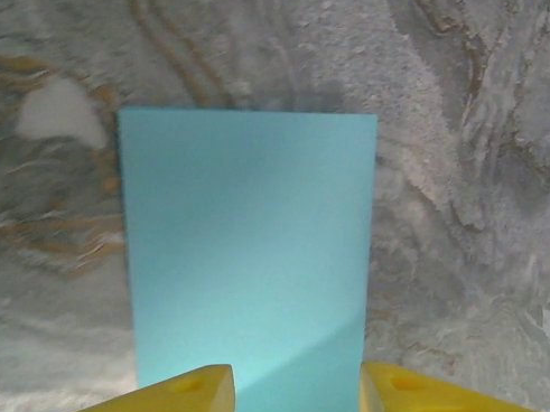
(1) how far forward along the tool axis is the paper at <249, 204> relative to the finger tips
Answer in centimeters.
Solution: 7.5
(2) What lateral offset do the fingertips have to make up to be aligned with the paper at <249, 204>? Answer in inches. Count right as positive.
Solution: -0.6
